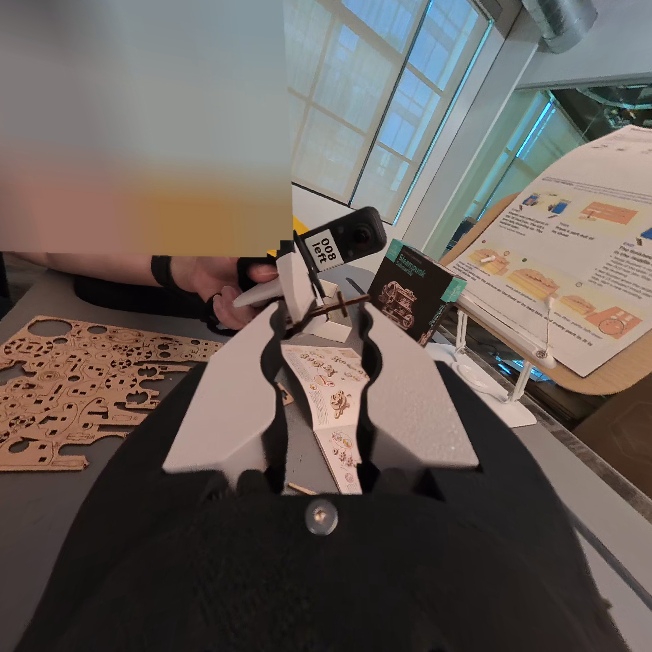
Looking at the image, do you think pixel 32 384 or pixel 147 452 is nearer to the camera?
pixel 147 452

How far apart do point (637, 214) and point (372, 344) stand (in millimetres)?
515

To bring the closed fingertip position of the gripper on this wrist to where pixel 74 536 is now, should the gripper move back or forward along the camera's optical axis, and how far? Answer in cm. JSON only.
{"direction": "back", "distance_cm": 10.2}

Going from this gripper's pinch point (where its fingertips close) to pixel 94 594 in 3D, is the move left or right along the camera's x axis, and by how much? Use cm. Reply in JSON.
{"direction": "left", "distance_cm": 3.4}

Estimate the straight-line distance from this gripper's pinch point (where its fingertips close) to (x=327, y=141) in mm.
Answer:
3201

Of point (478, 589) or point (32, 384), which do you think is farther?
point (32, 384)

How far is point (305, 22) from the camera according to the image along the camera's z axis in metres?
2.23

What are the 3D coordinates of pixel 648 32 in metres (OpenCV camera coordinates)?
(2.363, -2.149, 2.004)

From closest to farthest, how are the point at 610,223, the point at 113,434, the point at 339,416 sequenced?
the point at 113,434 < the point at 339,416 < the point at 610,223

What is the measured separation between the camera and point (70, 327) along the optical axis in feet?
0.94

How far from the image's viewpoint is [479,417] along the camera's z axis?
7.3 centimetres

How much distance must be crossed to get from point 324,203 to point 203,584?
130.17 inches

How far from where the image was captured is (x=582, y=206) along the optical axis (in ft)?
1.39

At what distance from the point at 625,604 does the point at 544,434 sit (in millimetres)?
252

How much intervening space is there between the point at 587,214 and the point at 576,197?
4.1 centimetres

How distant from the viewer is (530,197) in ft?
1.59

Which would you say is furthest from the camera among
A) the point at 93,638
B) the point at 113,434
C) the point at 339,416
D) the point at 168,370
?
the point at 339,416

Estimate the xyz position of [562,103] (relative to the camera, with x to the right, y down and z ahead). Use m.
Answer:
(2.903, -2.729, 3.353)

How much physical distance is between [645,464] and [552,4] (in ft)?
11.32

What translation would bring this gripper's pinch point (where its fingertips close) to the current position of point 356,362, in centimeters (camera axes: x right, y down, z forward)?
(4.9, 6.9, 27.2)

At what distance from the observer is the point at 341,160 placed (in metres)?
2.92

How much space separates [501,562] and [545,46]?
418.0 cm

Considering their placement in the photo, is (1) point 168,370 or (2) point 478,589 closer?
(2) point 478,589

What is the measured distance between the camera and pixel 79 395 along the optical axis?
228mm

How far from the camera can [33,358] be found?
0.24 metres

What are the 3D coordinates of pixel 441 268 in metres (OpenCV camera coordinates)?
(0.196, -0.097, 0.463)

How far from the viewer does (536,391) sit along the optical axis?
2474 mm
